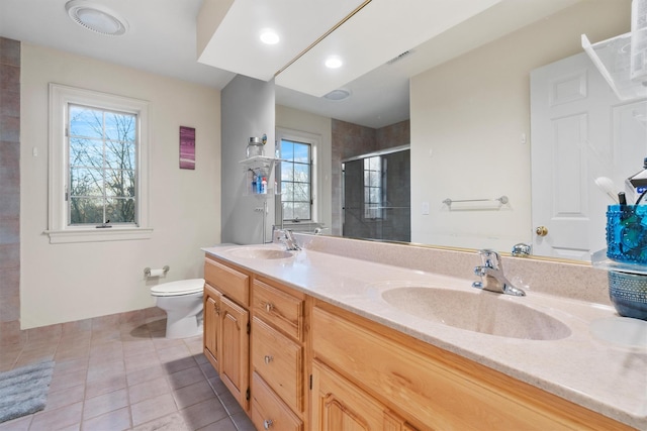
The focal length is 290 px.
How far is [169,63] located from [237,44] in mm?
1178

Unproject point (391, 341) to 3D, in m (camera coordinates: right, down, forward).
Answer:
(0.16, 0.30, 0.67)

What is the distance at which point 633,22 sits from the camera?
693mm

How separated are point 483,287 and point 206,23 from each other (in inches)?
85.7

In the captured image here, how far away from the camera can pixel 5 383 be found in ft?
5.71

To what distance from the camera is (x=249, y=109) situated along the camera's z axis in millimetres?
2582

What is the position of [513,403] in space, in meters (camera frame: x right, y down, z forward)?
(0.31, 0.30, 0.47)

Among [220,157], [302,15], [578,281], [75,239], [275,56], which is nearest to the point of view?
[578,281]

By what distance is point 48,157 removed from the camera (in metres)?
2.37

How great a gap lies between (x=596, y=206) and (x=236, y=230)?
267 cm

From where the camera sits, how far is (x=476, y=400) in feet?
1.67

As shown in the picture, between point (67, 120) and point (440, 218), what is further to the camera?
point (67, 120)

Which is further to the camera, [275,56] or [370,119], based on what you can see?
[275,56]

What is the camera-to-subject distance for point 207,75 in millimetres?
2857

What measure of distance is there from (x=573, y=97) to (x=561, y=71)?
10cm

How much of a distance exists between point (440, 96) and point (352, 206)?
697mm

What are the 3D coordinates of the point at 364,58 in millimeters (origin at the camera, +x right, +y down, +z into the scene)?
(226, -870, 1582)

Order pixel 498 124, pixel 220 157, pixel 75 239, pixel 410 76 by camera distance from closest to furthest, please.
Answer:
pixel 498 124 → pixel 410 76 → pixel 75 239 → pixel 220 157

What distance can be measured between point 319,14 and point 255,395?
1962 mm

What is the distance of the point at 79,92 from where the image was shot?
249 cm

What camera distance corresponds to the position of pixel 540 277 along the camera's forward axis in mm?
872

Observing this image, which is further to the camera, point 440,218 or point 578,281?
point 440,218

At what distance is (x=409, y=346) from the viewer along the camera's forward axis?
631 millimetres
